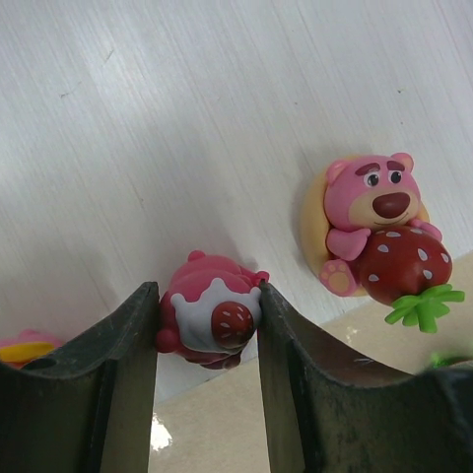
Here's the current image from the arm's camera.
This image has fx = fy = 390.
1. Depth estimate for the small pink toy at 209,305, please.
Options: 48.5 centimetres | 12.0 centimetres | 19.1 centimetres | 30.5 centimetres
12.0 centimetres
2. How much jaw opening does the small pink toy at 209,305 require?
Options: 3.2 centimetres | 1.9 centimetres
3.2 centimetres
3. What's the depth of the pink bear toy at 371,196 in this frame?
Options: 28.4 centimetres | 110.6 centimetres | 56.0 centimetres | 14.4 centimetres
14.4 centimetres
